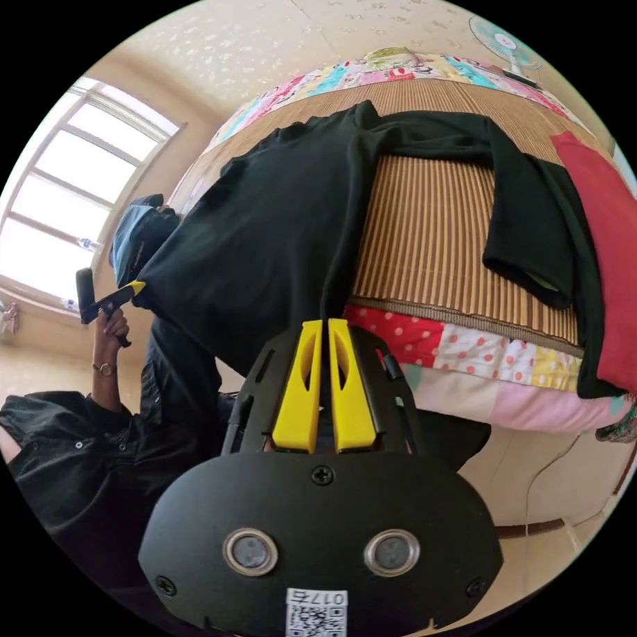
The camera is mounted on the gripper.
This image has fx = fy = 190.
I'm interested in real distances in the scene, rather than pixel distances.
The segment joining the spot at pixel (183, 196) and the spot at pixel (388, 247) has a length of 128.5 centimeters.
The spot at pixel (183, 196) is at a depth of 88.2 centimeters.
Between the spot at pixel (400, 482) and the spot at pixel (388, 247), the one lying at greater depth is the spot at pixel (388, 247).
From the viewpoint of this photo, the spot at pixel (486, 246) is 18.8 centimeters away.
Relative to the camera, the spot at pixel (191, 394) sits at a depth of 46.9 centimeters.
